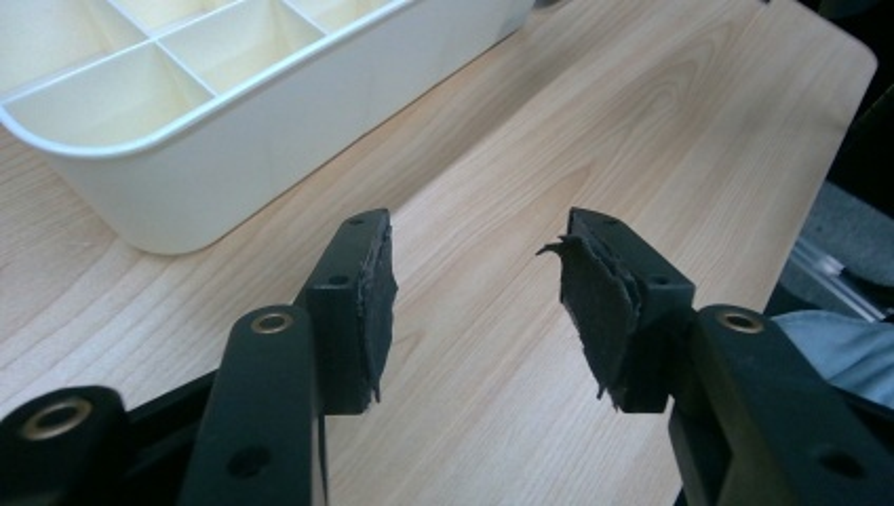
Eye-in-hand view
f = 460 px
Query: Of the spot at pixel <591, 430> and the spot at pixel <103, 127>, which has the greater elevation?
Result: spot at pixel <103, 127>
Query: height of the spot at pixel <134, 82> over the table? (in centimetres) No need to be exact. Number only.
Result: 4
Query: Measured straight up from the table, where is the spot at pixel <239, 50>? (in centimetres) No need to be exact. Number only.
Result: 3
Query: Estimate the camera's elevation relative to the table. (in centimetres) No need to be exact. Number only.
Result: 19
